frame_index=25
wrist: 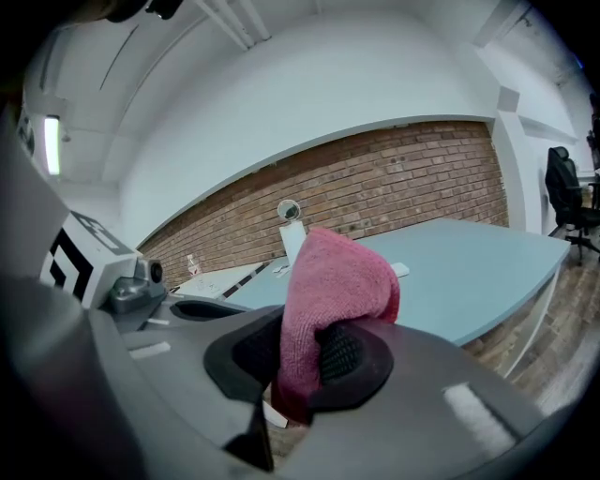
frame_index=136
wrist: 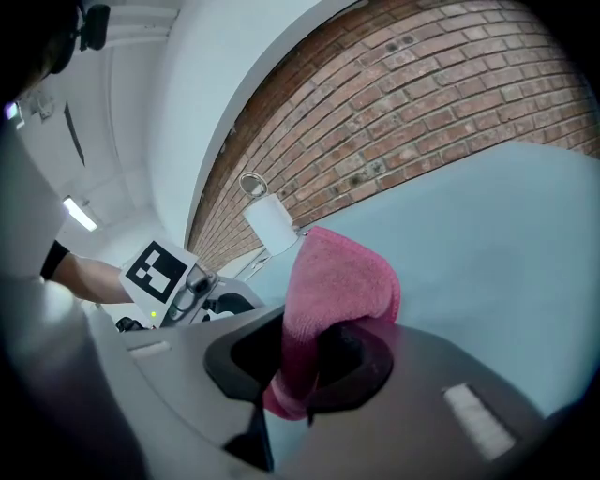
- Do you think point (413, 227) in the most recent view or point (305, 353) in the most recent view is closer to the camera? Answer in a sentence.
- Comparing point (413, 227) in the most recent view and point (305, 353) in the most recent view, the smaller distance from the camera belongs to point (305, 353) in the most recent view.
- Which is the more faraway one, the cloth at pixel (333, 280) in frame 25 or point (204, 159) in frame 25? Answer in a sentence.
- Of the cloth at pixel (333, 280) in frame 25 and point (204, 159) in frame 25, the one with the larger depth is point (204, 159) in frame 25.
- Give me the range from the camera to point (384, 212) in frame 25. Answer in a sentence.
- The estimated depth of point (384, 212) in frame 25 from the camera is 31.9 in.
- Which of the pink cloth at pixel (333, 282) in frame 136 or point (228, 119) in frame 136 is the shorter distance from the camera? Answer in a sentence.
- Looking at the pink cloth at pixel (333, 282) in frame 136 and point (228, 119) in frame 136, the camera sits closer to the pink cloth at pixel (333, 282) in frame 136.
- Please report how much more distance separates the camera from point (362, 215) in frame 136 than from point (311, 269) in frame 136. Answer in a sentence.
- With point (311, 269) in frame 136 set to zero depth, point (362, 215) in frame 136 sits at 11.7 in.
